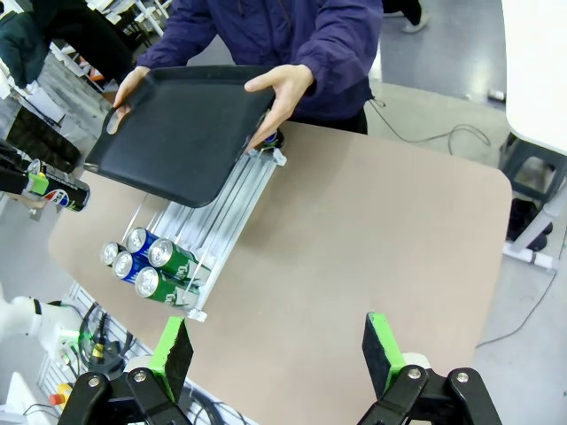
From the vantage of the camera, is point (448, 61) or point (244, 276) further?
point (448, 61)

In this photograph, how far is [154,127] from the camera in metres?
0.59

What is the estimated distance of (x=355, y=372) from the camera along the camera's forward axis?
1.555 ft

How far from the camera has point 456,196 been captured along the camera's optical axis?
21.02 inches

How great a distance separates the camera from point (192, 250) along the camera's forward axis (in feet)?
2.17

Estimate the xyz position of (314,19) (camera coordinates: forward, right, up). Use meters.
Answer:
(0.555, 0.059, 0.400)

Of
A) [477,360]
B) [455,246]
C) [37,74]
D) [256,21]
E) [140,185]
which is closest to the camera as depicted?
[455,246]

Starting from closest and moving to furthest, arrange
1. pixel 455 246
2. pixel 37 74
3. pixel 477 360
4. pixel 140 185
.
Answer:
pixel 455 246, pixel 140 185, pixel 477 360, pixel 37 74

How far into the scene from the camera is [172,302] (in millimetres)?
543

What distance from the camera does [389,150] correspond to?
61.3 cm

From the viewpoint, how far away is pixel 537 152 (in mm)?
990

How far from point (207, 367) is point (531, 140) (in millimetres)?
806

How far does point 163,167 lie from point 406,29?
2240 millimetres

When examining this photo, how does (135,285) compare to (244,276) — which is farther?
(244,276)

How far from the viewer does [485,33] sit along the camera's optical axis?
1747 mm

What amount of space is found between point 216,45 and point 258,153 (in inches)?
95.08

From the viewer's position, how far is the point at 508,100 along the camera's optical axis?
577 mm

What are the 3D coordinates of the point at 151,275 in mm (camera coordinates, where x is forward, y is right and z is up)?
(501, -220, -92)

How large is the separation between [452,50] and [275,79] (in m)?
2.00

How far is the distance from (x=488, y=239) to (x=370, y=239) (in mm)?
215

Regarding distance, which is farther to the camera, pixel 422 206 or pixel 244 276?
pixel 244 276

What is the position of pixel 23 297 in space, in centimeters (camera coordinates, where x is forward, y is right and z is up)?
(70.7, -76.7, -22.9)

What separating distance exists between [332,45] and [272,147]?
0.893ft
